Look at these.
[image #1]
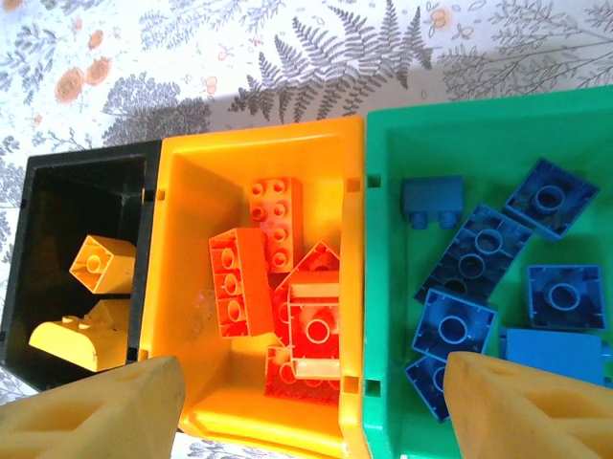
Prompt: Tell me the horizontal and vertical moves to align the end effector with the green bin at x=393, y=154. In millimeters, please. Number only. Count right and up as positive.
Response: 40, 28

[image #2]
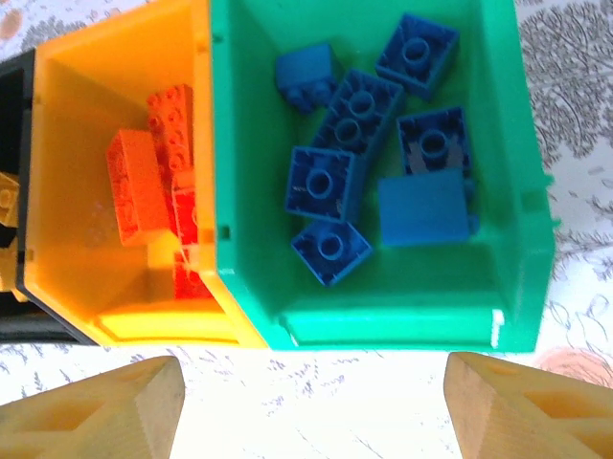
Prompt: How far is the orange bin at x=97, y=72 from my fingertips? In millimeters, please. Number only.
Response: 228

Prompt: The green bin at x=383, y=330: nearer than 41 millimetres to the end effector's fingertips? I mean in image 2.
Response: No.

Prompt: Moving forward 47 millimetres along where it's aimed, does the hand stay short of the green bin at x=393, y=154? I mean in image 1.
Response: Yes.

